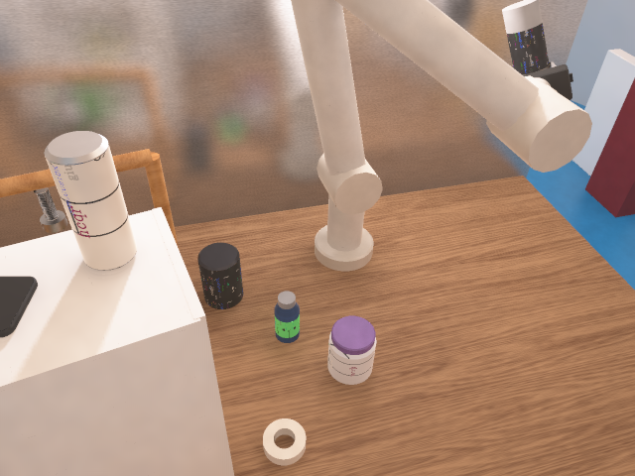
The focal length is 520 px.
[request] Give me the depth of the bottle near <287, 317>. Give it in m. Number only.
[reply] 0.886
[request] What depth would a depth sensor at the camera report for the bolt near <51, 215> in m? Number only.
[reply] 0.835
[request] Which sits further from the lens, point <499, 103> or point <91, 108>?
[reply] point <91, 108>
[request] How far does the can near <220, 275> lie from the point of view of this shot in m? Number only.
[reply] 0.920
[request] Looking at this photo, what's the depth of point <108, 124> in m? Number only.
[reply] 0.970
[request] Of point <321, 427> and point <112, 263>, which one is farther from the camera?
[reply] point <321, 427>
[request] What depth would a depth sensor at the camera report for point <620, 217> in m? Number only.
[reply] 2.435
